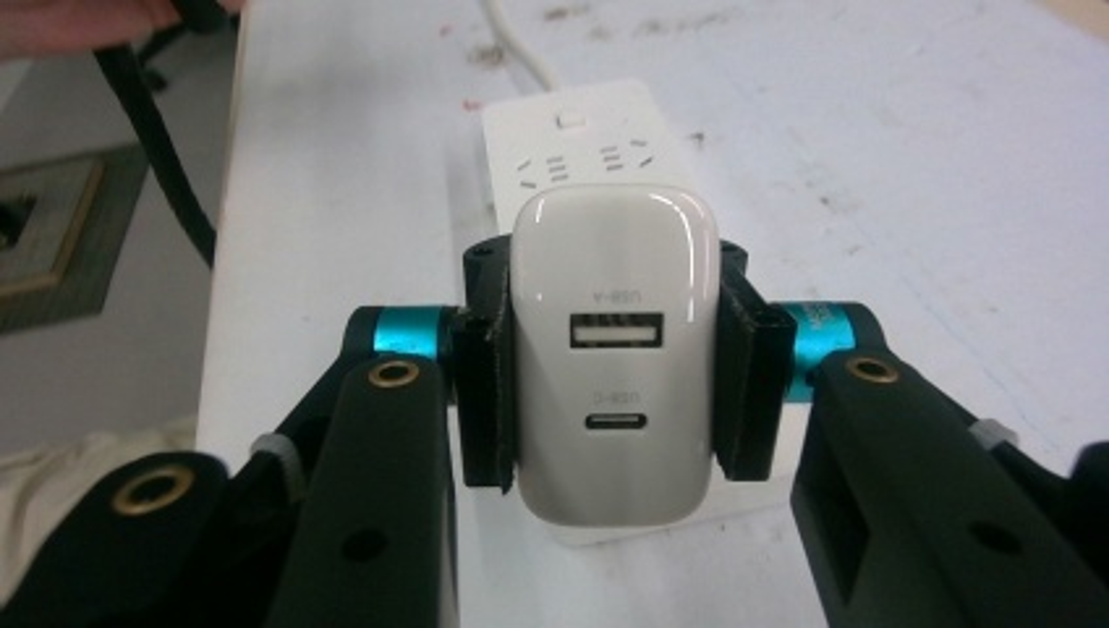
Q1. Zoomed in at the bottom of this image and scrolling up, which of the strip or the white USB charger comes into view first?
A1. the white USB charger

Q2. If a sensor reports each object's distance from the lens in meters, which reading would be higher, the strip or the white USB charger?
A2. the strip

